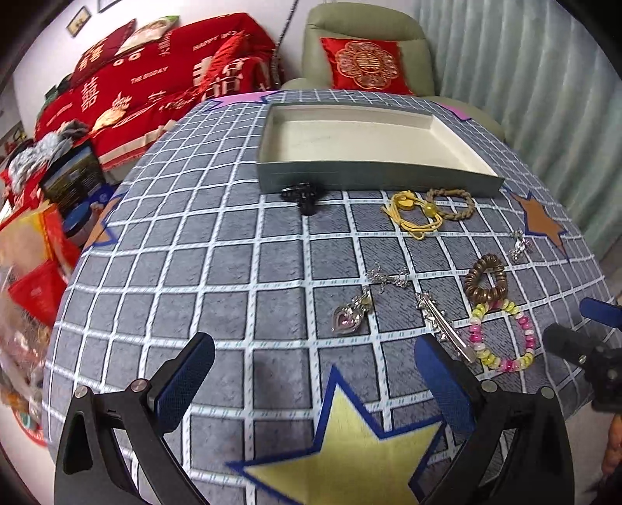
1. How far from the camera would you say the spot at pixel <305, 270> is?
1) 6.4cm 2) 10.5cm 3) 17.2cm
3)
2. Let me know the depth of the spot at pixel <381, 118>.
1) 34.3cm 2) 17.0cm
1)
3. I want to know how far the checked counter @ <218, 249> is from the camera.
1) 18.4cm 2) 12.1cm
1)
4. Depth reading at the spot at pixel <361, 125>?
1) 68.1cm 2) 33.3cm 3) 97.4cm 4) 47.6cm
2)
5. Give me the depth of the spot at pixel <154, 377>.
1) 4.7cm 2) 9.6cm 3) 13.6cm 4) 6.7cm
4)
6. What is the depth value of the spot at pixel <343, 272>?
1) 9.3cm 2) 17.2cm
2)
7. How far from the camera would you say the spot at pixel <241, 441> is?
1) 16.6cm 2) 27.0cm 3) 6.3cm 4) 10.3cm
4)
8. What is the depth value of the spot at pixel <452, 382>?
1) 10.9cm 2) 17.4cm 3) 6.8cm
3)
